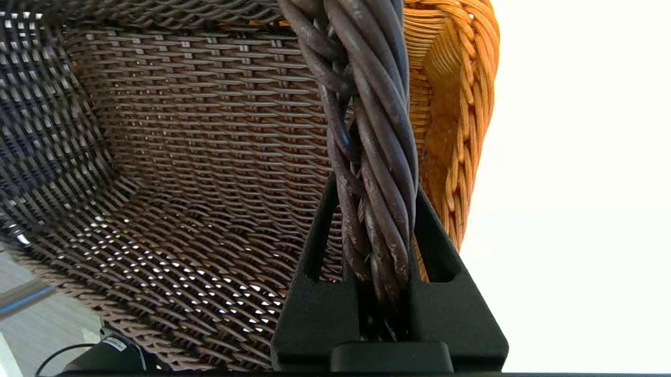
- I want to know how far the surface at (x=513, y=204) is from the camera.
- 11.0 inches
- I want to know how far the surface at (x=585, y=123) is from the camera.
- 9.7 inches
- please estimate depth for the surface at (x=572, y=192)
- 10.3 inches
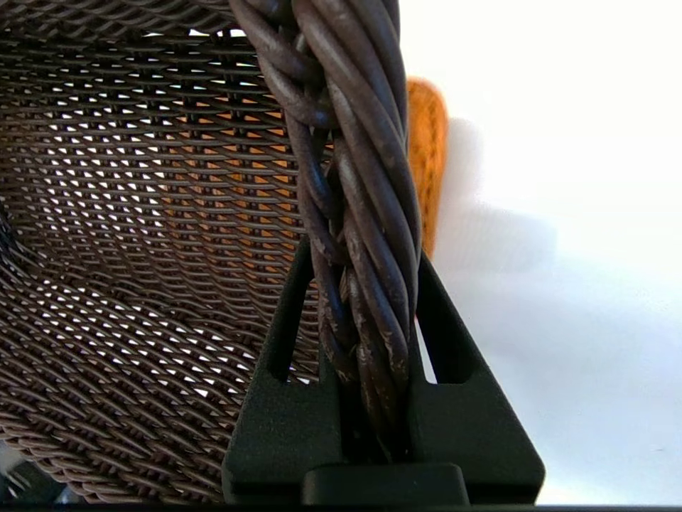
- I want to know how far the surface at (x=525, y=193) is from the camera.
- 16.6 inches
- I want to know how far the surface at (x=501, y=202) is from the camera.
- 17.0 inches
- please estimate depth for the surface at (x=616, y=46)
- 15.3 inches
